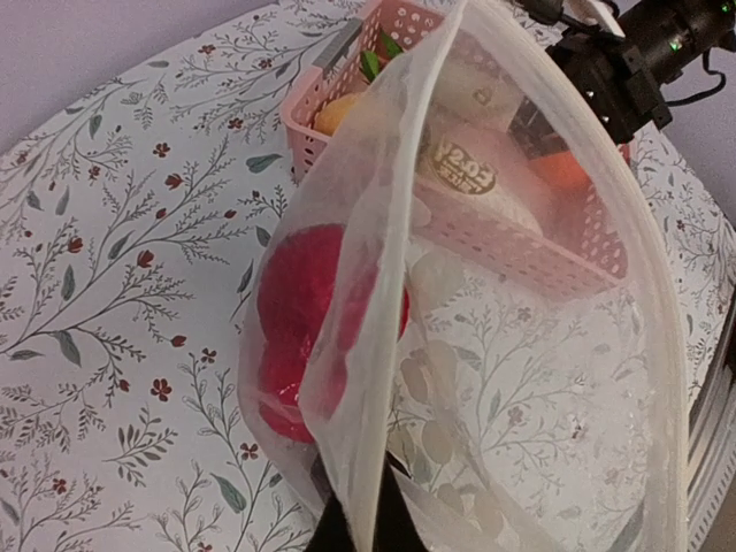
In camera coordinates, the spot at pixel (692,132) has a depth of 0.46 m.
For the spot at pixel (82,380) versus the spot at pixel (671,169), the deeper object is the spot at pixel (671,169).
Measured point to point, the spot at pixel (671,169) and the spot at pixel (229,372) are 0.62 m apart.
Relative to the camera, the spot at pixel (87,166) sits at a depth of 0.30 m.
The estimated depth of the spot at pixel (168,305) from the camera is 0.28 m.
